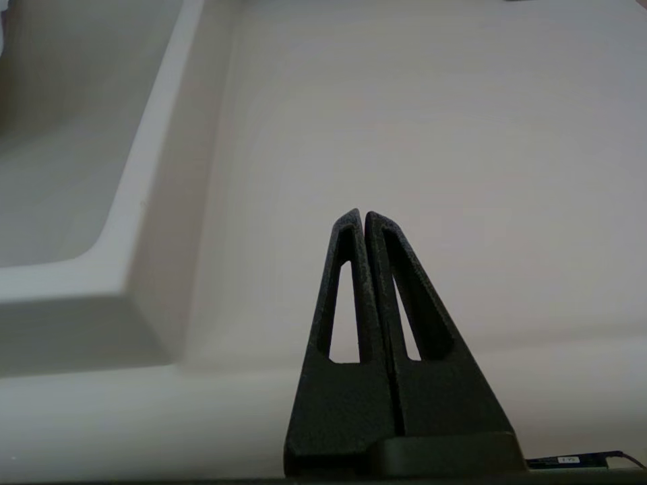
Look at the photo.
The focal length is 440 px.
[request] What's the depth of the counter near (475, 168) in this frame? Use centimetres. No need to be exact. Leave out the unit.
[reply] 26
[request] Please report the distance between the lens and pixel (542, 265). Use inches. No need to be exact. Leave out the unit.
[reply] 8
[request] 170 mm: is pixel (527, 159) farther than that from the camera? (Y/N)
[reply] Y.
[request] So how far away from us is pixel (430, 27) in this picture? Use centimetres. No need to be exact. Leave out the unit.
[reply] 36
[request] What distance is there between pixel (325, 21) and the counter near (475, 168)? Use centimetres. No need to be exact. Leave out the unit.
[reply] 21
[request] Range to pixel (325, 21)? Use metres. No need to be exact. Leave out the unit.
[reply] 0.38
